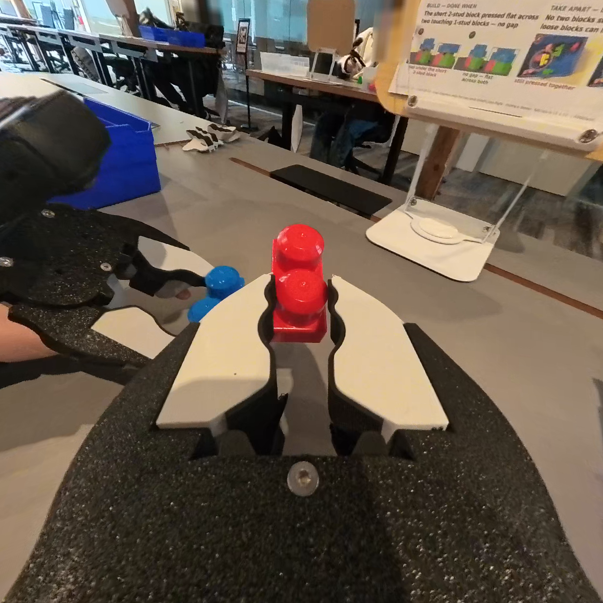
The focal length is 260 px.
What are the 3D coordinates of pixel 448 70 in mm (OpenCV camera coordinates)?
(183, -289, 322)

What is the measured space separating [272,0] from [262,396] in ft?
18.381

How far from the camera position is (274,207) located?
17.77 inches

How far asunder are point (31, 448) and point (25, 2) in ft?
25.612

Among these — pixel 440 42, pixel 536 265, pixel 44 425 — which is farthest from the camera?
pixel 536 265

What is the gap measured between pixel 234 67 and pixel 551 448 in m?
6.123

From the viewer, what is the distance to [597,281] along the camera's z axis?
14.69 inches

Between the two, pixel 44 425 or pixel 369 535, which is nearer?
pixel 369 535

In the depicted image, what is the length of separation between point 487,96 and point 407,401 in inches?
16.14

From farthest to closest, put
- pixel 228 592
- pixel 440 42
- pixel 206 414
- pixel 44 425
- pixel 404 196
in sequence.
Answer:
pixel 404 196
pixel 440 42
pixel 44 425
pixel 206 414
pixel 228 592

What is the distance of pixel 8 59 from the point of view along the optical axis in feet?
14.525

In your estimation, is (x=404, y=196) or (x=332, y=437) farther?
(x=404, y=196)

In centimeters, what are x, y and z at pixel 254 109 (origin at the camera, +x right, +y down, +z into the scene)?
(-84.4, -345.9, 465.6)

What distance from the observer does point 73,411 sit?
0.629 ft

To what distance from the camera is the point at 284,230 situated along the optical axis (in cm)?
14.6

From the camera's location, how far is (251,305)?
0.103 m

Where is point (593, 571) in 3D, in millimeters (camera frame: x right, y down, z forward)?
(171, 158, 154)

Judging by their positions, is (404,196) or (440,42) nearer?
(440,42)

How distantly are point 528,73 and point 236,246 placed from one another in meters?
0.388

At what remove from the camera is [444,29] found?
31.4cm

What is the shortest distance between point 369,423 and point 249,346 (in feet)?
0.136

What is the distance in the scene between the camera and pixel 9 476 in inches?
6.38

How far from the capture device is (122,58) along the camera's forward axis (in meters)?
3.386
